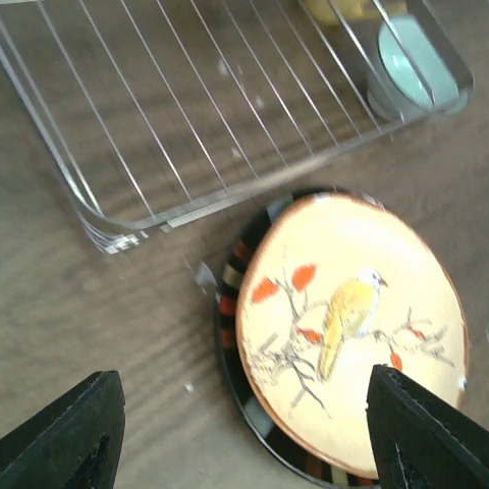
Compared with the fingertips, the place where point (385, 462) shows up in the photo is lower.
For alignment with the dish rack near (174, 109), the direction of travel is left.
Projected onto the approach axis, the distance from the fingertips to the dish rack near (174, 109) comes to 27.3 centimeters.
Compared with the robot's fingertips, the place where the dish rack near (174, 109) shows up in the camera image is higher.
